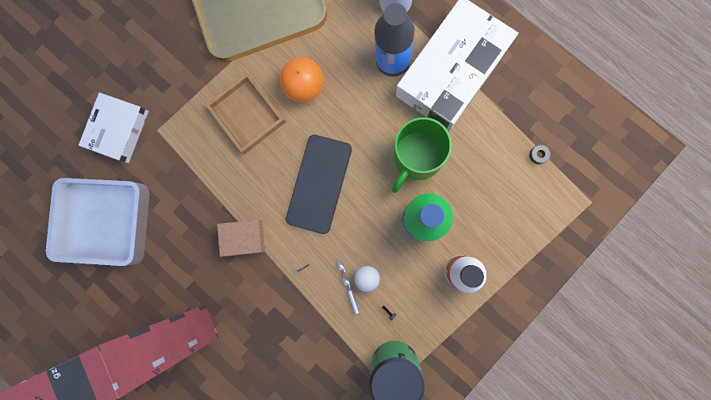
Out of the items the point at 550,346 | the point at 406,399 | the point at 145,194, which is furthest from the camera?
the point at 550,346

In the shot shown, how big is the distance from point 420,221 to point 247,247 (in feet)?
0.942

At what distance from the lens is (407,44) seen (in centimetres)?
65.8

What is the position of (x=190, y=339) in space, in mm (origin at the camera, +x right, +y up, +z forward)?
(-232, -196, 666)

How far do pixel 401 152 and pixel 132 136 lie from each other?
0.440m

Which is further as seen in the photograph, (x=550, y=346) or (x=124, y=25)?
(x=550, y=346)

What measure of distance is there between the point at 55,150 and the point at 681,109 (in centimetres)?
166.2

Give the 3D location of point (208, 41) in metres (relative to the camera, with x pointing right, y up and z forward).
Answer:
(-0.244, 0.262, 0.783)

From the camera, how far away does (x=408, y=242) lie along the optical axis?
29.46 inches

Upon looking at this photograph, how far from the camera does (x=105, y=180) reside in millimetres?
755

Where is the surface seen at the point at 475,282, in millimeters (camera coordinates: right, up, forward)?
(162, -112, 636)

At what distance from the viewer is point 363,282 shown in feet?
2.326

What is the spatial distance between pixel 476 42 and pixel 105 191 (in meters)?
0.640

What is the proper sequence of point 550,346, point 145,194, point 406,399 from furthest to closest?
point 550,346 → point 145,194 → point 406,399

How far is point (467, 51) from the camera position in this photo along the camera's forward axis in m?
0.708

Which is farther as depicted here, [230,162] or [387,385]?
[230,162]

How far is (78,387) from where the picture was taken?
18.69 inches

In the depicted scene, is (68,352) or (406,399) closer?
(406,399)

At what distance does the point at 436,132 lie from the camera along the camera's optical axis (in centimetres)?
72.3

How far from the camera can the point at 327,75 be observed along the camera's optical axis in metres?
0.777

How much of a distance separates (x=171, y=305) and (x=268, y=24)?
0.490 m

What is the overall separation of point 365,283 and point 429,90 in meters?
0.306

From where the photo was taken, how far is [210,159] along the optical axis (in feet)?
2.555
